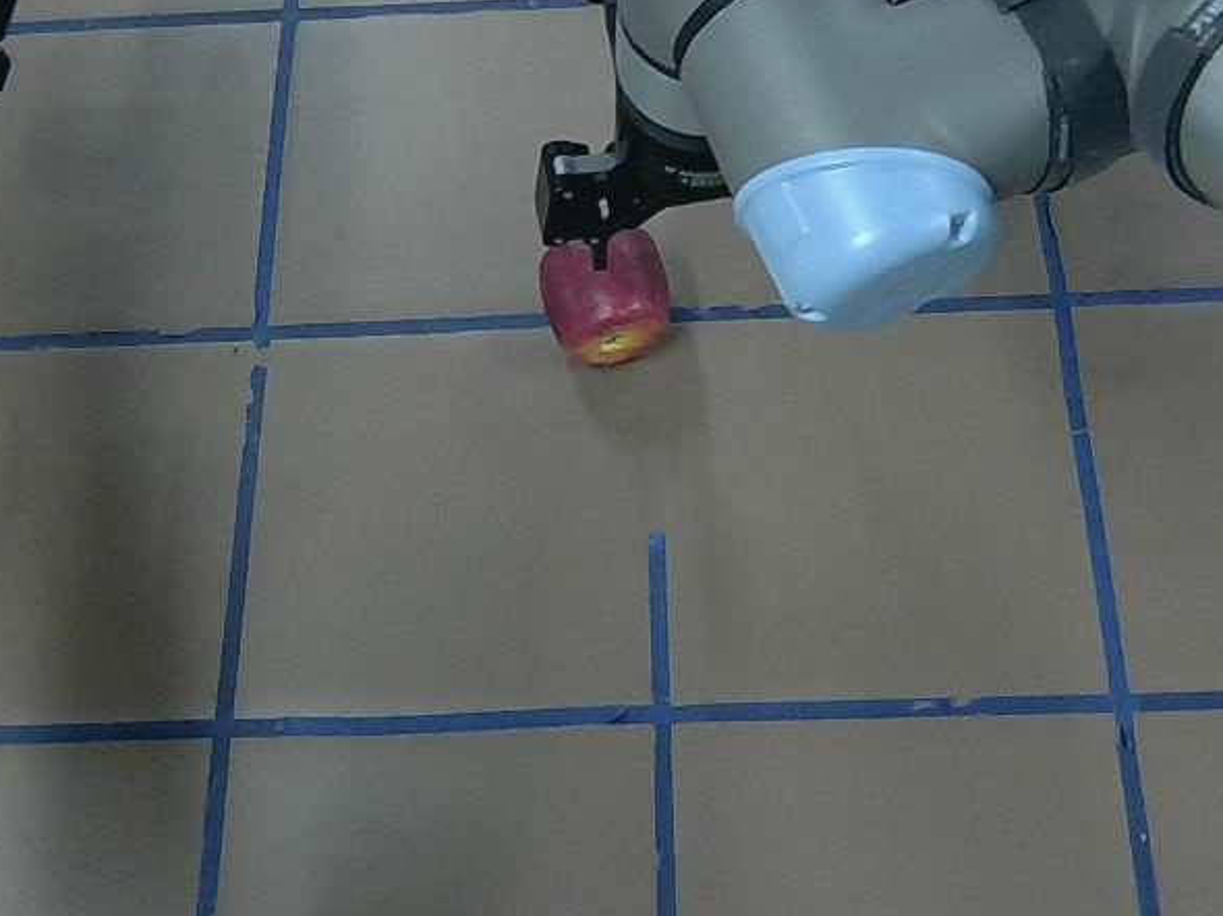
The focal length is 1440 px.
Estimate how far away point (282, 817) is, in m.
0.774
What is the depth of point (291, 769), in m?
0.781
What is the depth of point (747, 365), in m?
0.865
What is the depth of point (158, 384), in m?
0.886
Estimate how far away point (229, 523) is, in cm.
84.2
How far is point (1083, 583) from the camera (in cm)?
80.3
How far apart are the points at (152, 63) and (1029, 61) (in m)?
0.701
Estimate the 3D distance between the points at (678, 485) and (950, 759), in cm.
21.1
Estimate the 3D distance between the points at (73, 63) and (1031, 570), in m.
0.709
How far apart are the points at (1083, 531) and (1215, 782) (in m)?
0.146
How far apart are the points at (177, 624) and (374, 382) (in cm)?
17.9
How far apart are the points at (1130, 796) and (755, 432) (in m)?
0.280
